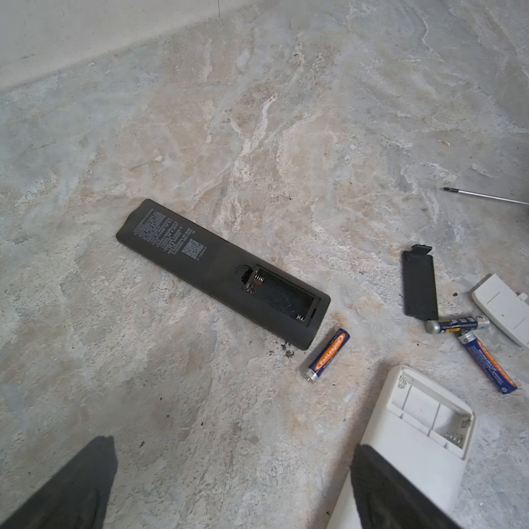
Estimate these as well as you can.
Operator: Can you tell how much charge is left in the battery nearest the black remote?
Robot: No, I can't tell a battery's remaining charge from a photo.
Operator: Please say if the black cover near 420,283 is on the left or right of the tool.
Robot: right
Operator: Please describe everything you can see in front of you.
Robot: I see a black remote lying face down on a grey and beige marbled surface with its battery compartment open, and a loose battery beside it. To the right are two more batteries, a black cover, a white cover and a thin metal rod. A white device with an open, empty compartment lies at the lower right, partly behind one of my gripper's fingers.
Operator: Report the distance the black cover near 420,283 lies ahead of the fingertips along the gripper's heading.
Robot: 0.148 m
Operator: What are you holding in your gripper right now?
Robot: Nothing, it's empty.
